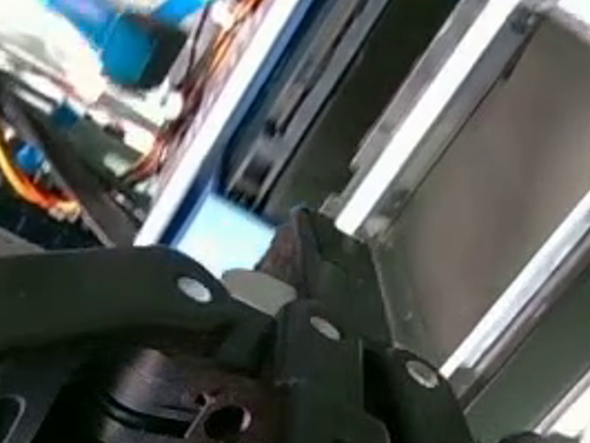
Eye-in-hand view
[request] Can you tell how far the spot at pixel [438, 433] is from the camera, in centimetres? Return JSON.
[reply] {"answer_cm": 11.8}
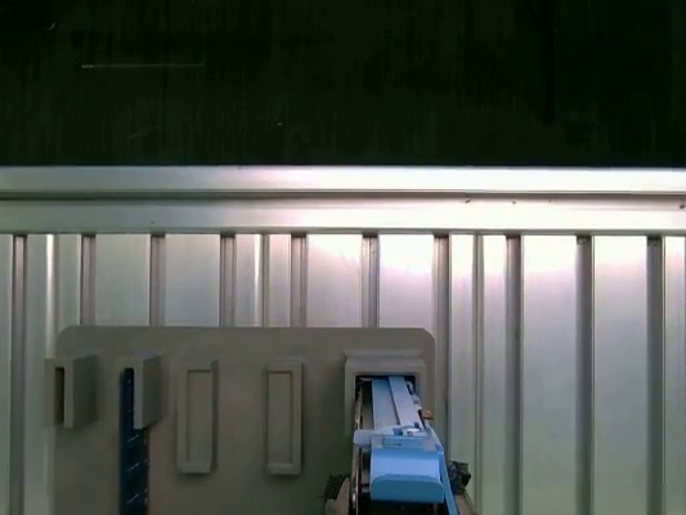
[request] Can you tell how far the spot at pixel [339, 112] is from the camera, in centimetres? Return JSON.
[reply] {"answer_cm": 110.9}
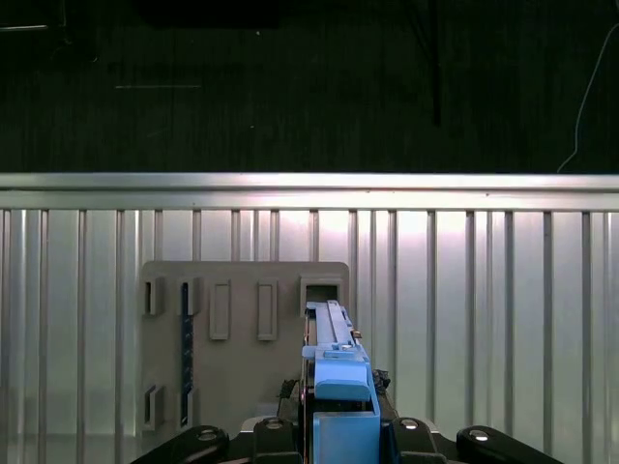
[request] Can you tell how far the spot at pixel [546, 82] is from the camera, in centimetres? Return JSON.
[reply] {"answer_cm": 121.8}
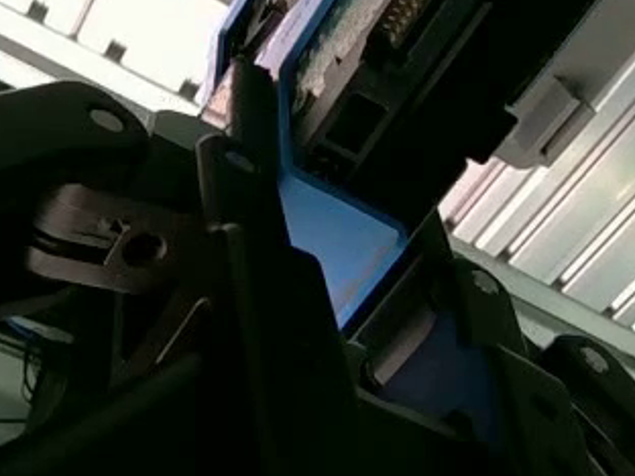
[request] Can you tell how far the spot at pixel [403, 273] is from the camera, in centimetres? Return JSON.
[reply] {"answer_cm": 14.3}
